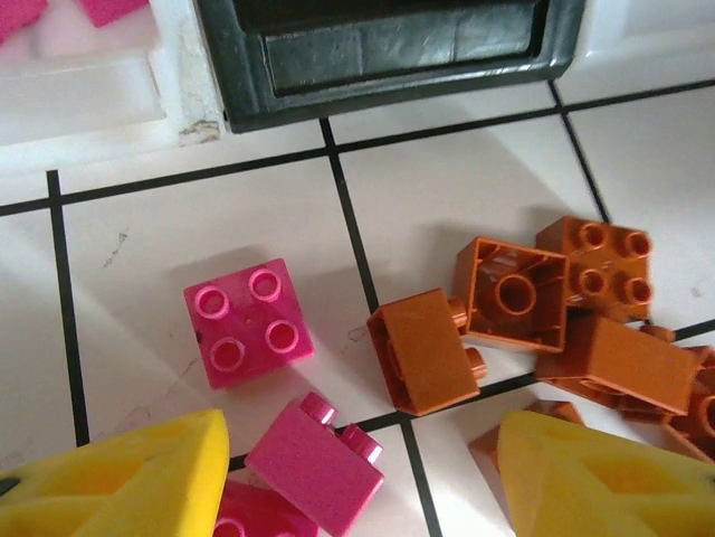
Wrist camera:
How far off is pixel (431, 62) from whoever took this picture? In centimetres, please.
About 14.2 centimetres from the camera.
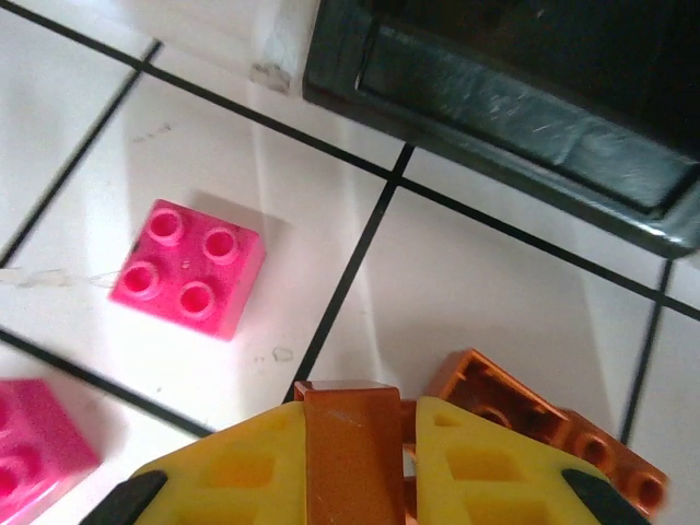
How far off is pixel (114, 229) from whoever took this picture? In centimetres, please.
About 13.9 centimetres from the camera.
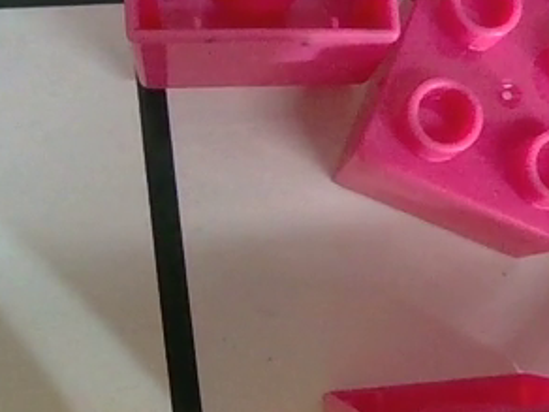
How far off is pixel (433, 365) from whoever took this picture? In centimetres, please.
About 10.7 centimetres from the camera.
